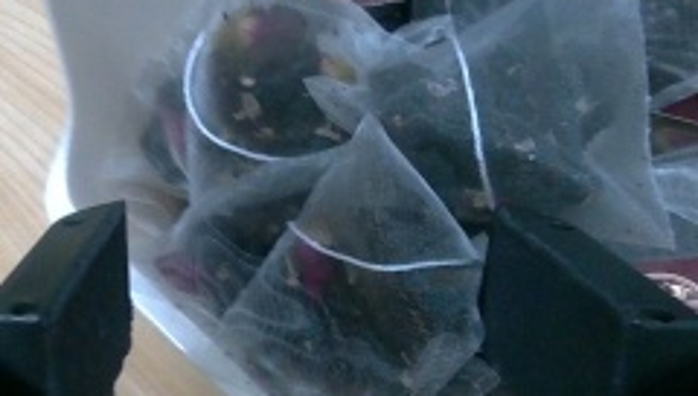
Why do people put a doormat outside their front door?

People use a doormat to wipe dirt off their shoes before going inside.

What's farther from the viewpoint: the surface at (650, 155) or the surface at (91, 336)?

The surface at (650, 155)

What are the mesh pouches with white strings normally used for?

They are normally used for steeping tea in hot water.

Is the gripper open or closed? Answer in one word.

Open

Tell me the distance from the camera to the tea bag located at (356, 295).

106 mm

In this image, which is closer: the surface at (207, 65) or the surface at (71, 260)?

The surface at (71, 260)

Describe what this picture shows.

Two black gripper fingers are positioned near a white container filled with translucent mesh tea bags on a light wooden surface.

